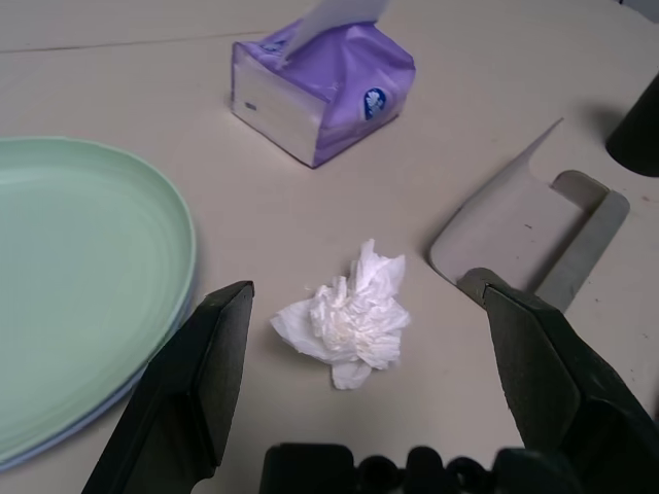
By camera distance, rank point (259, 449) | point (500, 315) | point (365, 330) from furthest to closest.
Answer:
point (365, 330)
point (259, 449)
point (500, 315)

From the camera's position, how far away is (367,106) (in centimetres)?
29.3

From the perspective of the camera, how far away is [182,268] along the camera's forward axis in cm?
20.6

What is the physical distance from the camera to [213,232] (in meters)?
0.252

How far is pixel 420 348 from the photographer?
22.3 centimetres

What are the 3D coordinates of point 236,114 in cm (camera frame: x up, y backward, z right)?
(10.5, -32.4, -7.5)

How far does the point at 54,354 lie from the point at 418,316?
7.27 inches

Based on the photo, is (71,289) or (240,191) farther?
(240,191)

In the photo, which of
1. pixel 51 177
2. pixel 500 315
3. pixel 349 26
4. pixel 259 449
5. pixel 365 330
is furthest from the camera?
pixel 349 26

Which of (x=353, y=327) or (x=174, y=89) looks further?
(x=174, y=89)

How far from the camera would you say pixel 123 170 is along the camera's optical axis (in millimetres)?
235

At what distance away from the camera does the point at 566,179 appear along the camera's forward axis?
0.314 m

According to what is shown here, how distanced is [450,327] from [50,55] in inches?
15.22

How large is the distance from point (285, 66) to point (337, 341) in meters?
0.181

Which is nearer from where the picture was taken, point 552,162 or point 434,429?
point 434,429

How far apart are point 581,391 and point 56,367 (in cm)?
19.7

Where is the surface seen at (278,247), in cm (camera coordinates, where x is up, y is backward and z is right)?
(-0.1, -25.2, -3.2)

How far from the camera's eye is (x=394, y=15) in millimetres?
494

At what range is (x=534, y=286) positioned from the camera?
0.259 metres

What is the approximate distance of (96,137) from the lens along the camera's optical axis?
288 mm

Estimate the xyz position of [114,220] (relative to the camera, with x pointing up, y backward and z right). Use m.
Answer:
(0.014, -0.224, -0.120)

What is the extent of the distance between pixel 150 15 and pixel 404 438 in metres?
0.447

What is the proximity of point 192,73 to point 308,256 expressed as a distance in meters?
0.219
